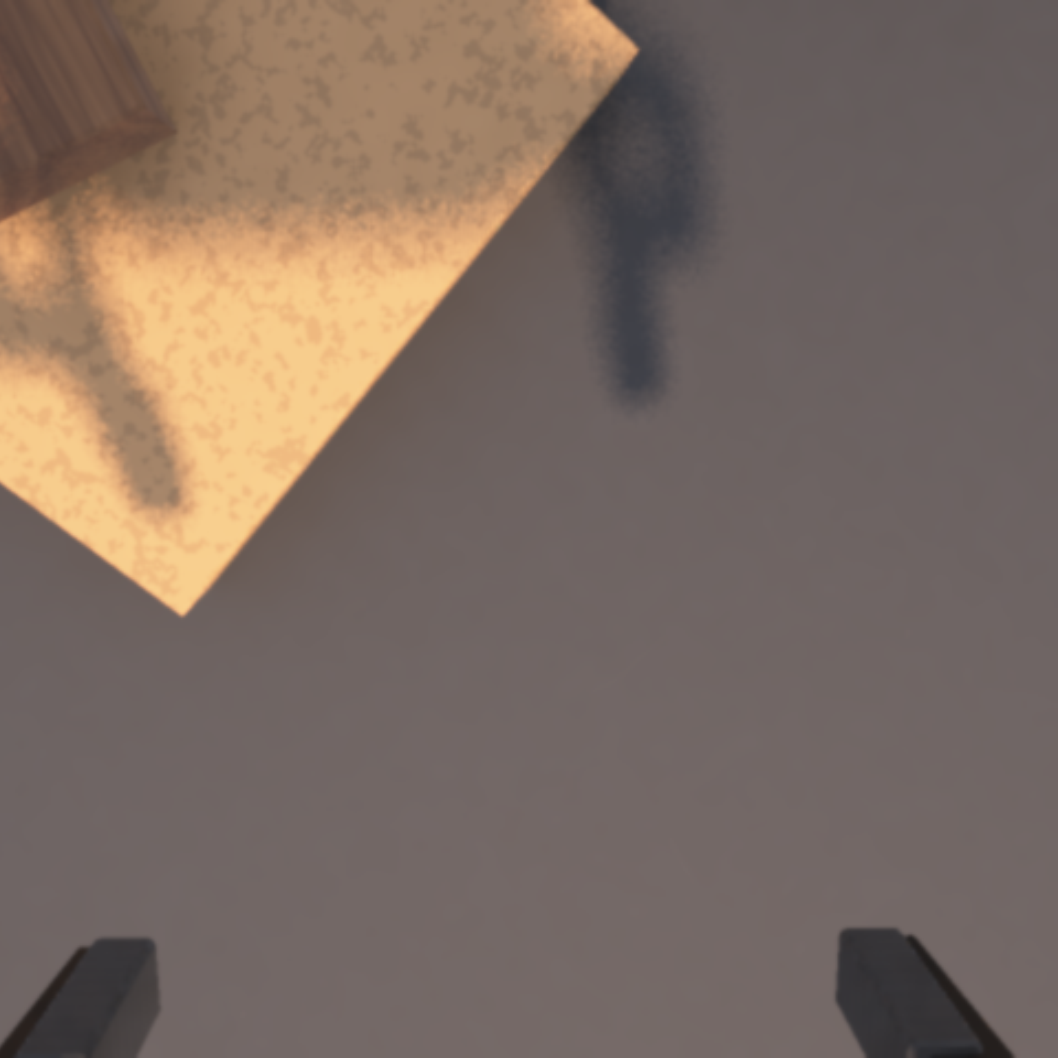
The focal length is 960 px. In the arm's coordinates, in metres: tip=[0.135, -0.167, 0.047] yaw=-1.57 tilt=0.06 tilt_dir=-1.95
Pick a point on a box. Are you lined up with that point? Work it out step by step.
Box: at (133, 278)
Spot straight below the gripper: (473, 688)
Gap right in the image ≈ -0.069 m
Gap up in the image ≈ 0.100 m
Image right, in the arm's axes = (cos(yaw), sin(yaw)) = (cos(-1.57), sin(-1.57)) = (0.001, -1.000)
Image up, in the arm's axes = (-sin(yaw), cos(yaw)) = (1.000, 0.001)
Move = gap right × image right + gap up × image up = -0.069 × (0.001, -1.000) + 0.100 × (1.000, 0.001) = (0.100, 0.069) m
Target = tip + move = (0.135, -0.167) + (0.100, 0.069) = (0.235, -0.098) m
Distance to move = √(0.100² + 0.069²) = 0.121 m
Lined up (within 0.02 m)? 0.121 ≥ 0.02, so no
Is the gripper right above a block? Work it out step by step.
Block: at (1, 95)
Spot straight below the gripper: (473, 688)
Gap right in the image ≈ -0.083 m
Gap up in the image ≈ 0.129 m
Image right, in the arm's axes = (cos(yaw), sin(yaw)) = (cos(-1.57), sin(-1.57)) = (0.001, -1.000)
Image up, in the arm's axes = (-sin(yaw), cos(yaw)) = (1.000, 0.001)
Move = gap right × image right + gap up × image up = -0.083 × (0.001, -1.000) + 0.129 × (1.000, 0.001) = (0.129, 0.083) m
Target = tip + move = (0.135, -0.167) + (0.129, 0.083) = (0.264, -0.084) m
Distance to move = √(0.129² + 0.083²) = 0.153 m
Lined up (within 0.02 m)? 0.153 ≥ 0.02, so no
